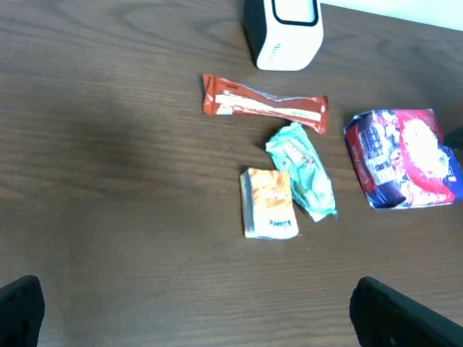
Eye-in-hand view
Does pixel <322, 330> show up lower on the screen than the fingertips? yes
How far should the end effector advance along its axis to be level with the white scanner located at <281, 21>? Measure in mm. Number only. 380
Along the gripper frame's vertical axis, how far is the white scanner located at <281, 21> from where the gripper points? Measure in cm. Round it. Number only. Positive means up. 7
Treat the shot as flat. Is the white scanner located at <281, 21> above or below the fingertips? above
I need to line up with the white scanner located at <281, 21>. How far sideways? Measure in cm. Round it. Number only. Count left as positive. -11
